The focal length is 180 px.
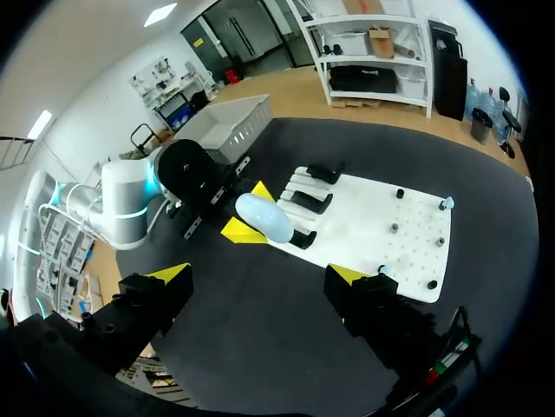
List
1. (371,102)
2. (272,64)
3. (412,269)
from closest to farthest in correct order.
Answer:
1. (412,269)
2. (371,102)
3. (272,64)

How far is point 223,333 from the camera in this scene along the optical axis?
22.8cm

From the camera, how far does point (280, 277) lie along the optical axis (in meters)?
0.250

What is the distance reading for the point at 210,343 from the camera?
0.223m

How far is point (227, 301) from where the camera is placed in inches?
10.18

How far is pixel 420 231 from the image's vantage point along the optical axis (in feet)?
0.618

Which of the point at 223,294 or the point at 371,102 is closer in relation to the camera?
the point at 223,294

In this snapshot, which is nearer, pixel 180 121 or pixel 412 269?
pixel 412 269

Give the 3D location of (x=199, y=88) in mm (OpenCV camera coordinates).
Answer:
(-1673, -2918, 3803)

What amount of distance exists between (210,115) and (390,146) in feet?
2.124

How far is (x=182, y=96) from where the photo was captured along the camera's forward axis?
305.4 cm

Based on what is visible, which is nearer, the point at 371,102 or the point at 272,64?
the point at 371,102

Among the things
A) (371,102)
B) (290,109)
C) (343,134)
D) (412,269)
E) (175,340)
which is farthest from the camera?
(290,109)

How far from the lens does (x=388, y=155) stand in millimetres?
283

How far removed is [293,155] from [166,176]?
0.270 meters

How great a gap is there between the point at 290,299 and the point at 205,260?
178mm

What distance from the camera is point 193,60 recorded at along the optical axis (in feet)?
11.028

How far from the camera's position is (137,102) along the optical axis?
280.2 centimetres

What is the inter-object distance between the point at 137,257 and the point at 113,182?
0.291 metres

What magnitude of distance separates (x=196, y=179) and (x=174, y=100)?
14.044 feet

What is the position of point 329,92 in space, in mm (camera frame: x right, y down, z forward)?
(702, -1205, 1659)

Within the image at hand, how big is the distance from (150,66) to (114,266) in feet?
13.207

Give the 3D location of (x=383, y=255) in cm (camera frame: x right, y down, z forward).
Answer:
(15.6, 7.0, 20.0)
